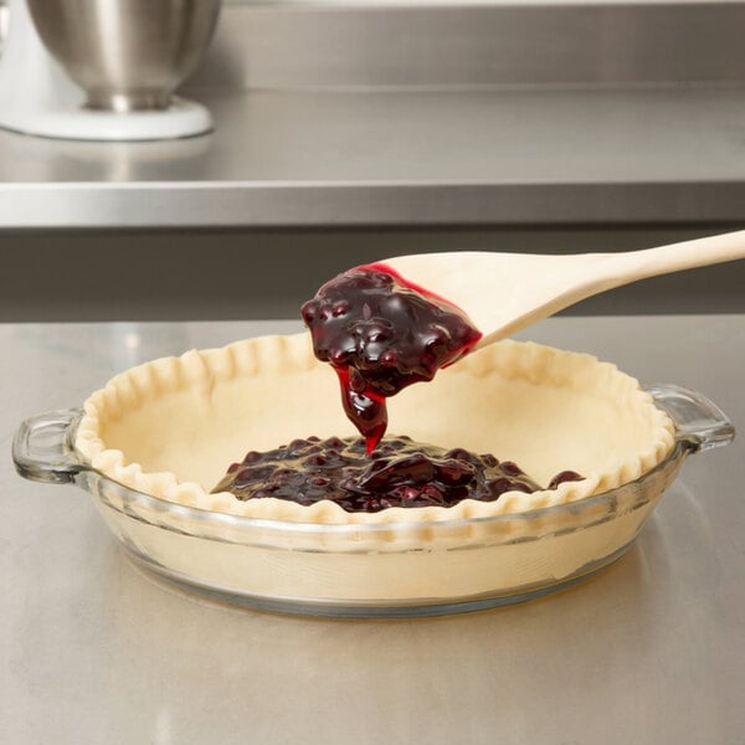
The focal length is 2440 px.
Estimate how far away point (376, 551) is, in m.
1.159
